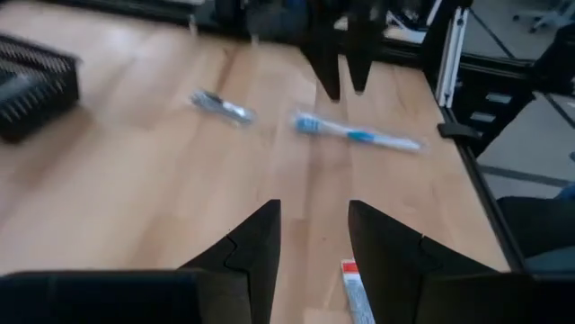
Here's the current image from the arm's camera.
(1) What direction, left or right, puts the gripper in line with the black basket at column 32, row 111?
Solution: left
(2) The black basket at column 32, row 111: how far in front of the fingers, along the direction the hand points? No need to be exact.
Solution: 0.19 meters
